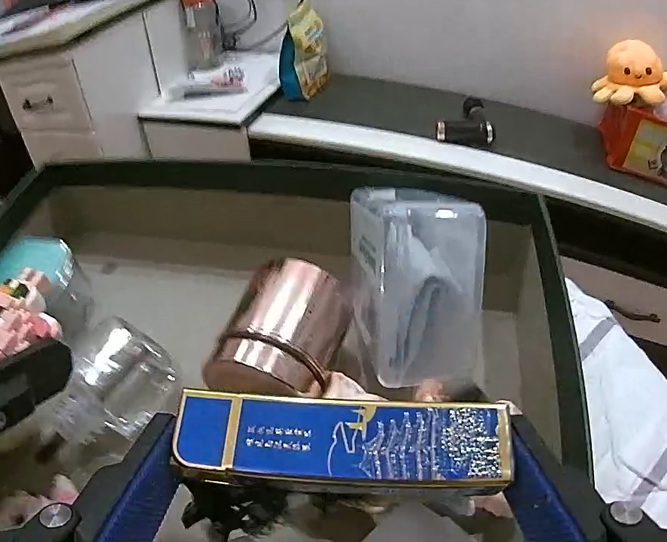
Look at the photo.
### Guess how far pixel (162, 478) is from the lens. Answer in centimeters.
around 9 cm

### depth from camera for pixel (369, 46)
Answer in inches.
around 44 in

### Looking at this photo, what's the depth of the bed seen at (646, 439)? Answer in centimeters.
around 17 cm

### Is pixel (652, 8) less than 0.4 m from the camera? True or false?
false

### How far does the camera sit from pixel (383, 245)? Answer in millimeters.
around 142 mm

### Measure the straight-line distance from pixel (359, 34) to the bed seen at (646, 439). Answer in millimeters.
around 1179 mm

